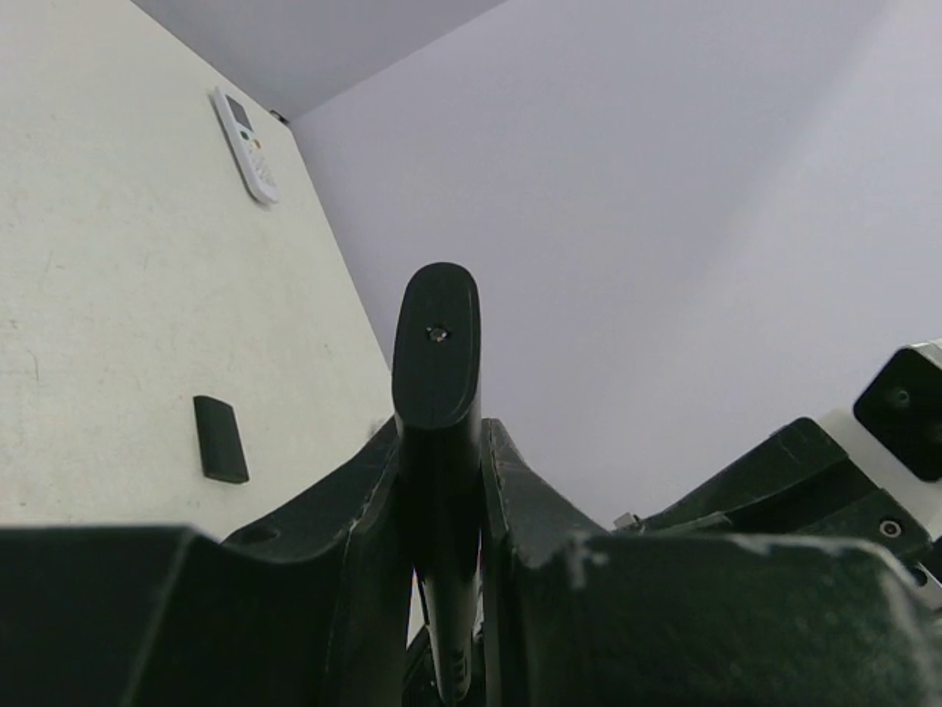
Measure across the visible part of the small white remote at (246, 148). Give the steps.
Real size ≈ 13.6 cm
Edges: (224, 92), (269, 203)
Size in the image = √((269 - 224)² + (203 - 92)²) = 120 px
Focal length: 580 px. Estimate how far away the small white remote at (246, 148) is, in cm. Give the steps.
Depth = focal length · real size / size in the image = 580 · 13.6 / 120 = 65.7 cm
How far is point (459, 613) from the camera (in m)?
0.135
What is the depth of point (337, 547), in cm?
6.6
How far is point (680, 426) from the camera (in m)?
0.795
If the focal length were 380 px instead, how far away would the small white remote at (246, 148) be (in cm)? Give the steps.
Depth = focal length · real size / size in the image = 380 · 13.6 / 120 = 43.1 cm
